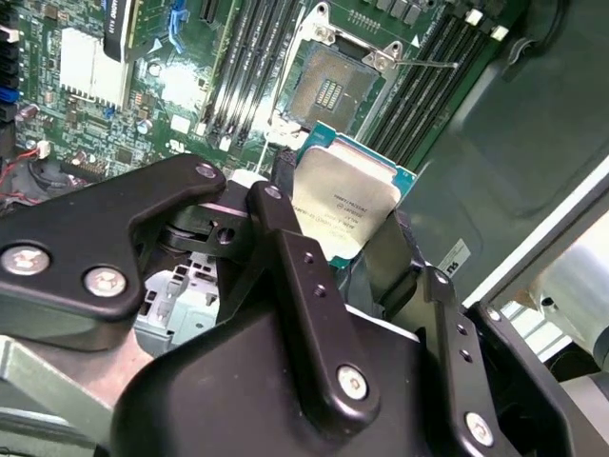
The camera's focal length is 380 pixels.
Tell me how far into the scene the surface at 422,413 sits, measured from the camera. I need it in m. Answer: Approx. 0.08 m
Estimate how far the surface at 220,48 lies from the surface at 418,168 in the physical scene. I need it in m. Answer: Approx. 0.17 m
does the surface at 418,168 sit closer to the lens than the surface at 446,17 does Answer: No
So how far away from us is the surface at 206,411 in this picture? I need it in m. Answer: Approx. 0.05 m
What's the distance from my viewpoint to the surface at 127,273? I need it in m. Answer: Approx. 0.07 m
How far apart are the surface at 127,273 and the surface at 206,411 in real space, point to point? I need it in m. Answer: Approx. 0.03 m
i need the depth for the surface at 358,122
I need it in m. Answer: Approx. 0.28 m
